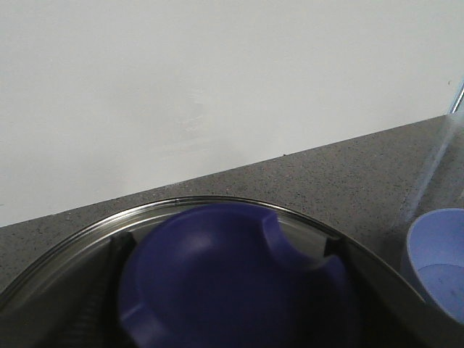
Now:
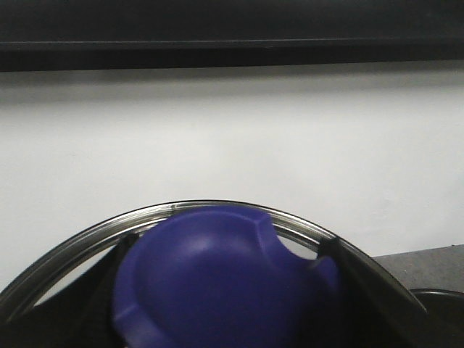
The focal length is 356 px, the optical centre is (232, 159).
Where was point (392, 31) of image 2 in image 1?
out of view
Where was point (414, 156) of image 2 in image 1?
[224, 35]
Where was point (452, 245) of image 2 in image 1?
[284, 155]
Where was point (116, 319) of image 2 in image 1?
on the gripper
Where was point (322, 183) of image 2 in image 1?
[94, 75]
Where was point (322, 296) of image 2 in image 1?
on the gripper
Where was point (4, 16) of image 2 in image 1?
out of view
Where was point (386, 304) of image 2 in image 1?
on the gripper
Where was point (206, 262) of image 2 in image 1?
moved
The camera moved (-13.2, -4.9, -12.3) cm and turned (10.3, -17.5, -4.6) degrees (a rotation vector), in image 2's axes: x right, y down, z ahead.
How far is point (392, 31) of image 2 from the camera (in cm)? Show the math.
In image 1: out of view, so can't triangulate
Estimated depth ≈ 33.4 cm
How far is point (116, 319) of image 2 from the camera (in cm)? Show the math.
In image 1: it moves with the camera, so can't triangulate
Estimated depth ≈ 8.2 cm
